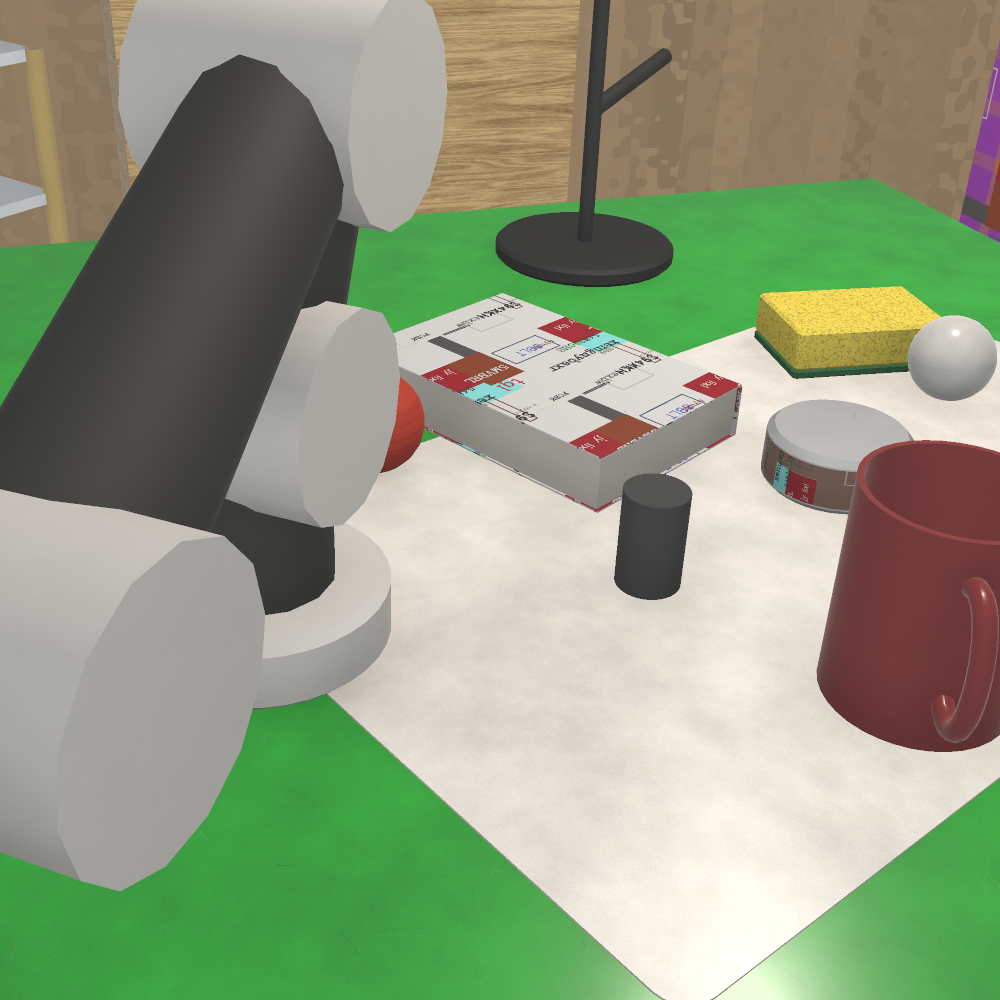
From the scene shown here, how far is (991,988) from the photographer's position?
1.528 feet

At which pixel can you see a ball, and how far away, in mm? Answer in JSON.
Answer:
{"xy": [952, 358], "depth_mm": 844}

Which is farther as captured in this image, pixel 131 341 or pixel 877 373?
pixel 877 373

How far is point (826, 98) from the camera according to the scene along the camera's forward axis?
3.316 metres

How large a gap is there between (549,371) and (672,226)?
41.5 cm

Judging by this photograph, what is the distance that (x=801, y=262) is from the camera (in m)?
1.104

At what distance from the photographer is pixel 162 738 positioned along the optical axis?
33.9 centimetres

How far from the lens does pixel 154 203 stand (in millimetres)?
437

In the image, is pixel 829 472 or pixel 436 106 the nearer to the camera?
pixel 436 106

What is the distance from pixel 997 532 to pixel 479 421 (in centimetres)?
30.9

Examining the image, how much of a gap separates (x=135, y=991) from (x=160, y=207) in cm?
26.9

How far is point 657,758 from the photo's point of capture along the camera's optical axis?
0.562m

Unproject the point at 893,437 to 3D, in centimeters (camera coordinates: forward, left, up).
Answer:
(75.4, -22.8, 3.6)

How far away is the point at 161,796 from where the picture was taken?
34.5 centimetres

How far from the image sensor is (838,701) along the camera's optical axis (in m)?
0.590

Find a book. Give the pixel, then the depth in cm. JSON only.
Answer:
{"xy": [562, 398], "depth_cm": 78.0}

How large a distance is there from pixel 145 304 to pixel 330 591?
0.225m

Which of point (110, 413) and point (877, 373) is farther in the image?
point (877, 373)

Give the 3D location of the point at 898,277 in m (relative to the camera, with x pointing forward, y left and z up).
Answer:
(1.082, -0.331, 0.185)
